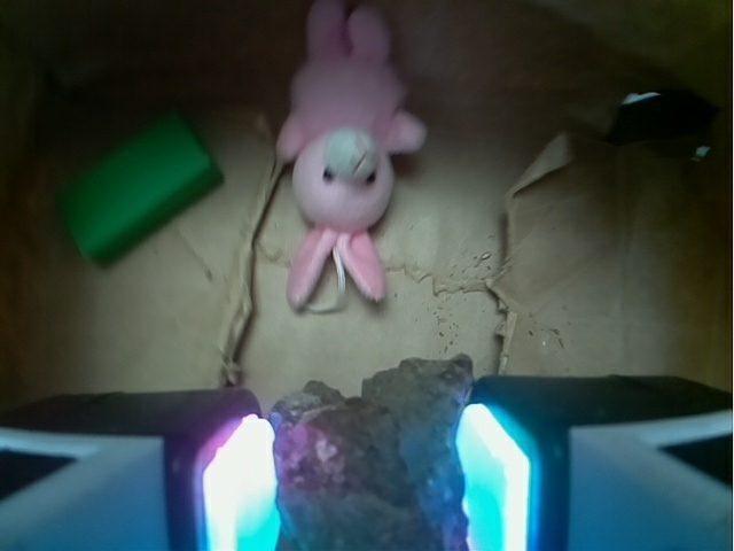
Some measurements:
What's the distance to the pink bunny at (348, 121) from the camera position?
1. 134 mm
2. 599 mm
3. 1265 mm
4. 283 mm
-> 1
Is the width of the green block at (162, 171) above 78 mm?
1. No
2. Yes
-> 1
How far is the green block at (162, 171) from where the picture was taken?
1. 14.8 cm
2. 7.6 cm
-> 1
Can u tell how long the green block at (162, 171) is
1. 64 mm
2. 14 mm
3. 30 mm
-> 1
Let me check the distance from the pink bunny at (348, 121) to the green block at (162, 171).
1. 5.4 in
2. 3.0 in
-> 2
